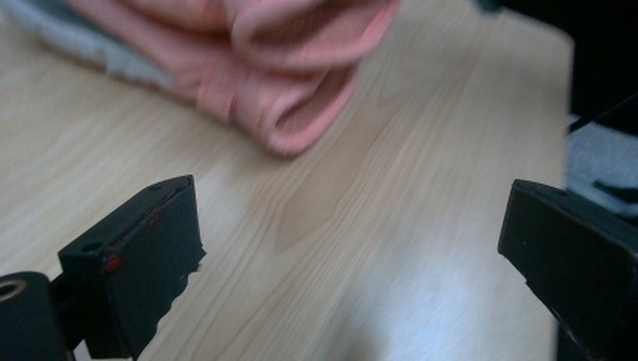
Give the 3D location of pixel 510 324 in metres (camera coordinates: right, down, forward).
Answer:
(0.087, 0.065, 0.146)

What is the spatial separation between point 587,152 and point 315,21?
132.1 centimetres

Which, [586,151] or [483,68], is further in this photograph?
[586,151]

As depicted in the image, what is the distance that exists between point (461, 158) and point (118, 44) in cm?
22.4

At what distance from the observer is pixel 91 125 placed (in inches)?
6.98

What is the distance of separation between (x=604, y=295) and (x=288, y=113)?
6.20 inches

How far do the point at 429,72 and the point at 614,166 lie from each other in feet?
4.017

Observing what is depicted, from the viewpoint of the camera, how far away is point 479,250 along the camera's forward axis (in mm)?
167

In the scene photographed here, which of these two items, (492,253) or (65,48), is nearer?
(492,253)

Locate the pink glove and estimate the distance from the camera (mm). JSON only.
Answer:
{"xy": [286, 68], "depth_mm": 160}

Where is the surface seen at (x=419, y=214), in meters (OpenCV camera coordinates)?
(0.054, 0.018, 0.175)

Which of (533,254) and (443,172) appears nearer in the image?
(533,254)

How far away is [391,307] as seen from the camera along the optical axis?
0.143 meters

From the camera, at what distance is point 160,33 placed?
189mm

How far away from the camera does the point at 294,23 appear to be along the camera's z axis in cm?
15.5

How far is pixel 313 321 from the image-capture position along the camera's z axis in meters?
0.135

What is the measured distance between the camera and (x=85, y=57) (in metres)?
0.204

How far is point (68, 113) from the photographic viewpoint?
18.0 centimetres
